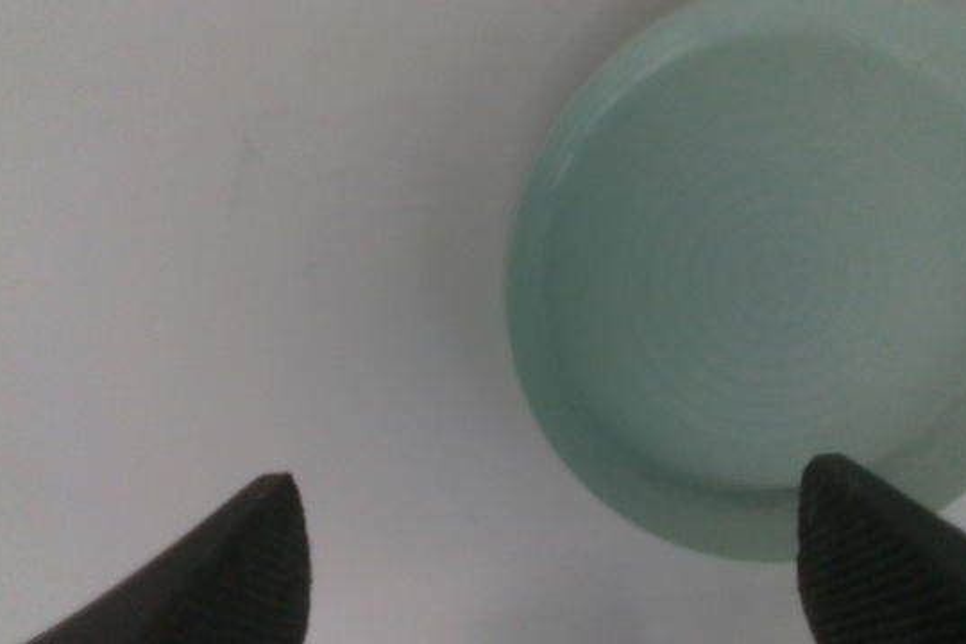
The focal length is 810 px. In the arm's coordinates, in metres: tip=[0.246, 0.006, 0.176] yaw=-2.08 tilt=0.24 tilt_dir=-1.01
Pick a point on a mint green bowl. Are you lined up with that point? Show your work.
Mint green bowl: pixel (795, 253)
Going straight down, the gripper lands at: (491, 347)
Error right in the picture ≈ 0.101 m
Error up in the picture ≈ 0.028 m
Picture right, in the arm's axes = (cos(yaw), sin(yaw)) = (cos(-2.08), sin(-2.08)) = (-0.487, -0.873)
Picture up, in the arm's axes = (-sin(yaw), cos(yaw)) = (0.873, -0.487)
Move = error right · picture right + error up · picture up = 0.101 · (-0.487, -0.873) + 0.028 · (0.873, -0.487) = (-0.025, -0.102) m
Goal = tip + move = (0.246, 0.006) + (-0.025, -0.102) = (0.221, -0.096) m
Length of the move = √((-0.025)² + (-0.102)²) = 0.105 m
Lined up (within 0.02 m)? 0.105 ≥ 0.02, so no
